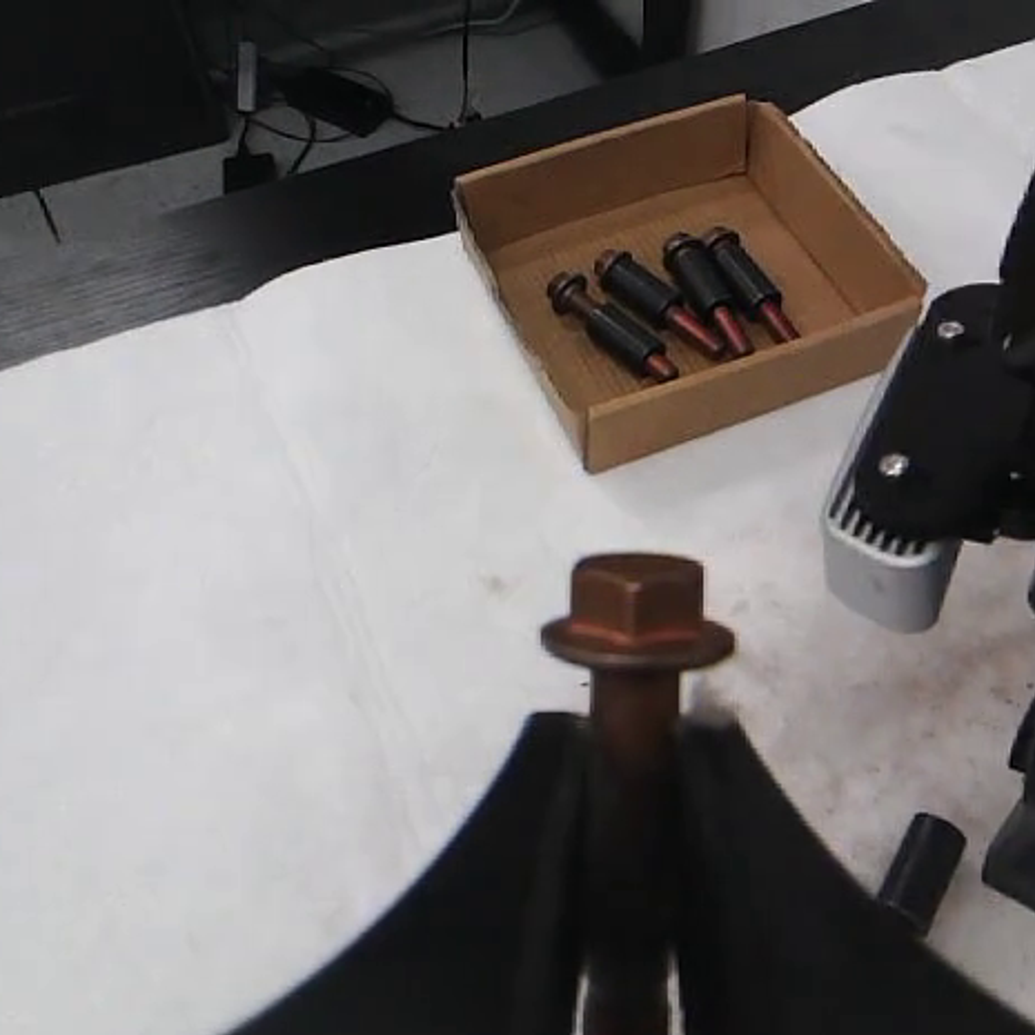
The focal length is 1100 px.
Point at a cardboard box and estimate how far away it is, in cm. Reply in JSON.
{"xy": [728, 161], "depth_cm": 54.6}
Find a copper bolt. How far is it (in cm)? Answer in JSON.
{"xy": [635, 628], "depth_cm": 10.7}
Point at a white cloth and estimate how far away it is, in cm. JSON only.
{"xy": [194, 539], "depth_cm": 42.8}
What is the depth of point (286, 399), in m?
0.470
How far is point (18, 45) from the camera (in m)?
1.467
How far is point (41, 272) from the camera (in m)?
0.521
